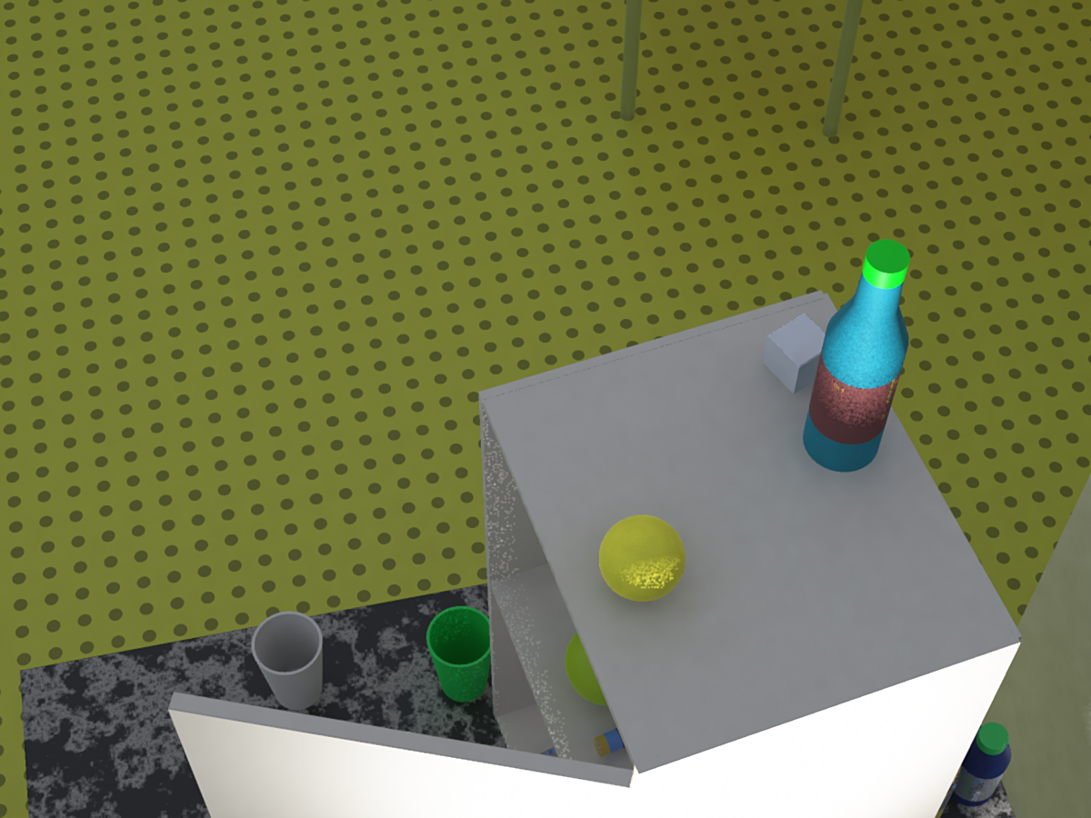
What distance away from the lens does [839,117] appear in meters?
3.369

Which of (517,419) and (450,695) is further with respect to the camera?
(450,695)

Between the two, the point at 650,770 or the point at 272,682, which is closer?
the point at 650,770

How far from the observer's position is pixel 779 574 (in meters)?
1.368

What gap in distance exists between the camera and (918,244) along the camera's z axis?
128.49 inches

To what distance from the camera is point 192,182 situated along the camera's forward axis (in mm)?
3337

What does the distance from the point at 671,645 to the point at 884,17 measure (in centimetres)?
250.2

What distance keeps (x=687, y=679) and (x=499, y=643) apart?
523mm

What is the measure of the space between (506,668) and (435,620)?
9.7 cm

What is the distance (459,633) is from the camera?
6.427 ft

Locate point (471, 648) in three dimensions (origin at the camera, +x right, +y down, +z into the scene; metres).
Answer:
(-0.080, 0.260, 1.979)

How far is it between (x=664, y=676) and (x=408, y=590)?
158.0 centimetres

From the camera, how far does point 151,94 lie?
3459 millimetres

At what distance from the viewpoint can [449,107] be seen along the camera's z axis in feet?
11.295

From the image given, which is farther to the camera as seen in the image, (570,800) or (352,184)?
(352,184)

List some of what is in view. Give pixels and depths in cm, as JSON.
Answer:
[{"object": "cup", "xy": [460, 646], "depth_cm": 197.9}, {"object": "ball", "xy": [642, 558], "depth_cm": 130.7}]

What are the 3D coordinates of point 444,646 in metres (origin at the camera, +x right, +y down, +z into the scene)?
(-0.109, 0.256, 1.962)

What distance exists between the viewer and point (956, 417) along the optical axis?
305.6 cm
